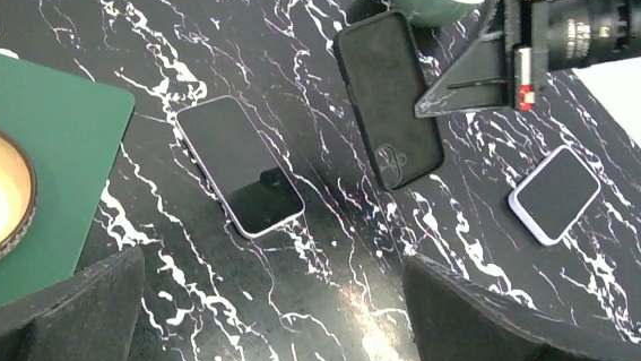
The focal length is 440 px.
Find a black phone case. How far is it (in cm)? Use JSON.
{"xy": [375, 54], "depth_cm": 38.2}
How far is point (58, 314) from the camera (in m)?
0.090
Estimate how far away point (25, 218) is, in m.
0.297
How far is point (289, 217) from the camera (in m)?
0.417
